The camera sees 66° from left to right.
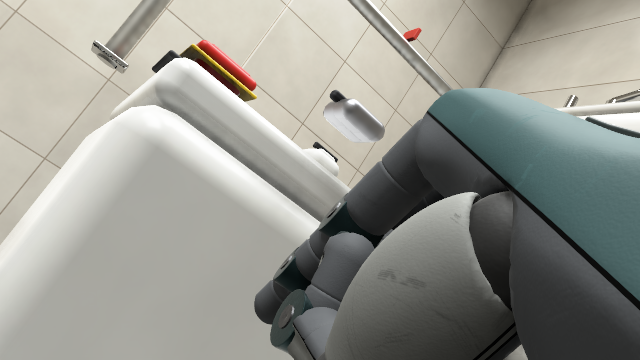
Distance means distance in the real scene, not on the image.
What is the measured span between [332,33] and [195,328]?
1673mm

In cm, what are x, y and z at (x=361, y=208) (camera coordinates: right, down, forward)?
(1.2, 0.8, 14.5)

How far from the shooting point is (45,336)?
0.295m

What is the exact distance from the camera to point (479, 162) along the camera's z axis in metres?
0.097

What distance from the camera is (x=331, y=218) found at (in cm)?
14.8

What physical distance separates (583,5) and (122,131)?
218.8cm

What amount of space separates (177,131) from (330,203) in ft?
0.446

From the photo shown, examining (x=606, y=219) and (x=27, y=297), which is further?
(x=27, y=297)

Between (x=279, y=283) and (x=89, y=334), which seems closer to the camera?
(x=279, y=283)

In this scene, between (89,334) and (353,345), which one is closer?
(353,345)

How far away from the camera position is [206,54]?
1.630 feet

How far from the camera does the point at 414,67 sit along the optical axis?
884 millimetres

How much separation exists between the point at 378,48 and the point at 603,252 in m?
1.988

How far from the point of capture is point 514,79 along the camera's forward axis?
6.782 ft

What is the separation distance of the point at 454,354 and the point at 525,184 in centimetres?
3.1

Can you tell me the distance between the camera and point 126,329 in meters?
0.316

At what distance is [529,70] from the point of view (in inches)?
79.80

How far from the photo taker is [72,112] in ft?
4.880

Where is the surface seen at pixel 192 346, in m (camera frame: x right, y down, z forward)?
(-0.087, 0.113, 0.336)

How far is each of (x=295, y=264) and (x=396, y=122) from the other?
1.914 m

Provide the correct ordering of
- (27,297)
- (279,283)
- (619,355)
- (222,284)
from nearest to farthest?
(619,355) → (279,283) → (27,297) → (222,284)

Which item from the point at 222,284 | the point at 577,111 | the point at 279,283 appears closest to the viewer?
the point at 279,283

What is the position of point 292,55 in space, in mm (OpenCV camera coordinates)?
(-100, -453, 1801)
